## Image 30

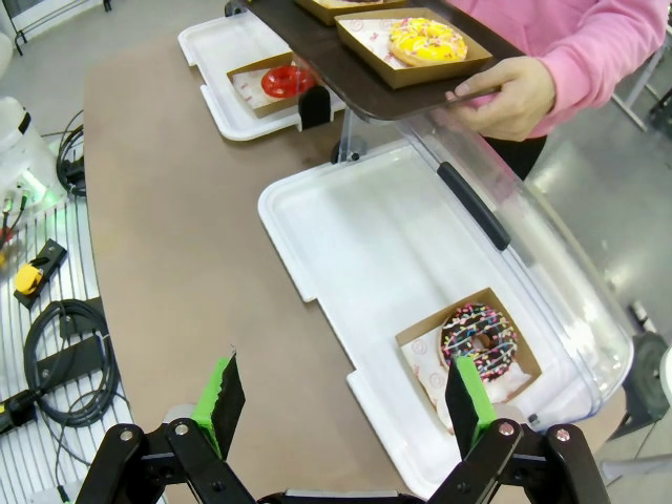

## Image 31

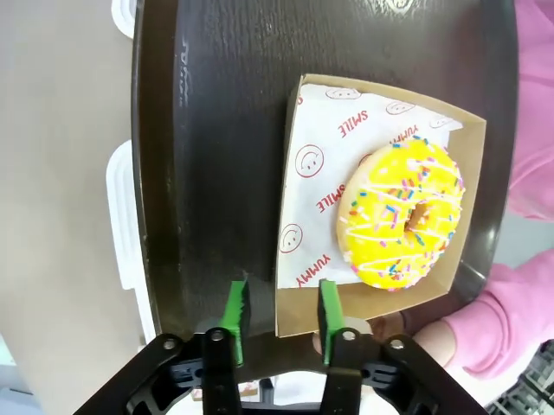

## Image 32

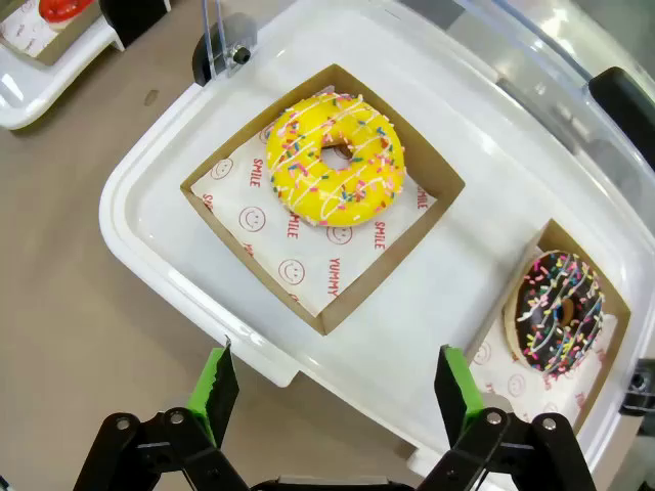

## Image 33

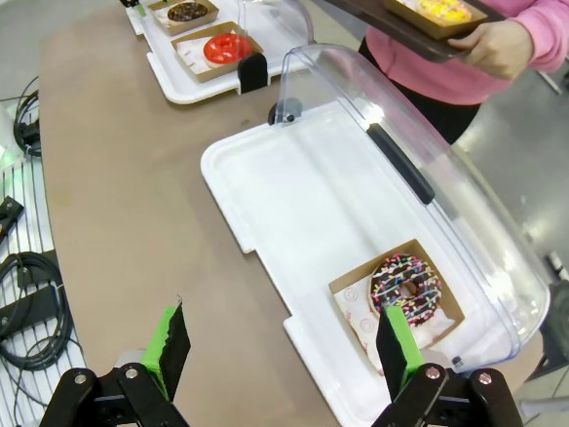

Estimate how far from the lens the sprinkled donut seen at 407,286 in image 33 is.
41.4 cm.

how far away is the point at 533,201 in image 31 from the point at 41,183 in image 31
Around 69.6 cm.

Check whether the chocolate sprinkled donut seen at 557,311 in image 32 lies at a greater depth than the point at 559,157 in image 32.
No.

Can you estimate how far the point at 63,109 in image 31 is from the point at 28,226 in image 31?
The distance is about 15.4 cm.

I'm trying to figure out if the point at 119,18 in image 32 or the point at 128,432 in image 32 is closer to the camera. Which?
The nearer one is the point at 128,432 in image 32.

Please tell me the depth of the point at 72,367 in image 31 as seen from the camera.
It's 38.3 cm away.

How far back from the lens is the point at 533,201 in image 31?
It's about 37.9 cm away.

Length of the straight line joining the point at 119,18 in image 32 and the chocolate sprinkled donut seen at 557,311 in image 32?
41.3 cm or so.

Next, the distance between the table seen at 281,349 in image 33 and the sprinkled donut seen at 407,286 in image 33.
About 17.4 cm, straight-line.

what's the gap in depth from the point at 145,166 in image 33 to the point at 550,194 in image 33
122.3 cm behind.

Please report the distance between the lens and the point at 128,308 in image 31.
38.3 cm from the camera.

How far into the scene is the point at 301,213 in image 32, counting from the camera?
Roughly 22.9 cm.

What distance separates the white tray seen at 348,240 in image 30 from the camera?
50.3 cm or so.

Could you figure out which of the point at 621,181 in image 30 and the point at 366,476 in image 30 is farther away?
Probably the point at 621,181 in image 30.

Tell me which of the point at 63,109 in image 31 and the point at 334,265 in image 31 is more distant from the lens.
The point at 63,109 in image 31, it's more distant.

